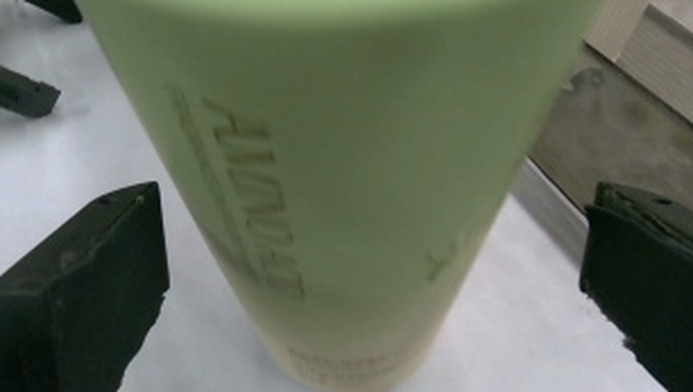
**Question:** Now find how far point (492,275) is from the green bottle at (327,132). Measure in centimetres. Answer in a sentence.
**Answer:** distance from the green bottle at (327,132) to point (492,275) is roughly 18.2 centimetres

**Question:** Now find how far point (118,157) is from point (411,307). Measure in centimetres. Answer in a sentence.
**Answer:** distance from point (411,307) to point (118,157) is roughly 20.5 centimetres

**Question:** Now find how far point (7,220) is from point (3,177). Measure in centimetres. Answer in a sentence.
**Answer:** distance from point (3,177) to point (7,220) is roughly 2.9 centimetres

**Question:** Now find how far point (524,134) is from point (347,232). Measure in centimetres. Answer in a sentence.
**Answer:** distance from point (347,232) to point (524,134) is roughly 3.1 centimetres

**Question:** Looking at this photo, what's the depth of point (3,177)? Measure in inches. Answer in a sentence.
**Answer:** In camera coordinates, point (3,177) has a depth of 10.0 inches.

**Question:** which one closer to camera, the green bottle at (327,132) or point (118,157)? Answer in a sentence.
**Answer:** Of point (118,157) and the green bottle at (327,132), the one nearer the lens is the green bottle at (327,132).

